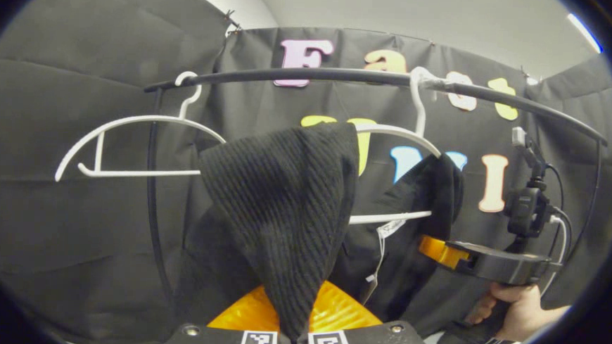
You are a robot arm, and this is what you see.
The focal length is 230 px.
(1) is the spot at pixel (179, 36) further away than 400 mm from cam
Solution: Yep.
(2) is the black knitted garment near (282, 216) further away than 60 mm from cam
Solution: Yep.
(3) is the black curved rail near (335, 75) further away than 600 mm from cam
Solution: Nope.
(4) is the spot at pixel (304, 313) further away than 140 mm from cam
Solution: Nope.
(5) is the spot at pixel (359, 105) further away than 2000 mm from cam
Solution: Nope.
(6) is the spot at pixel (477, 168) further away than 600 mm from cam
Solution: Yep.
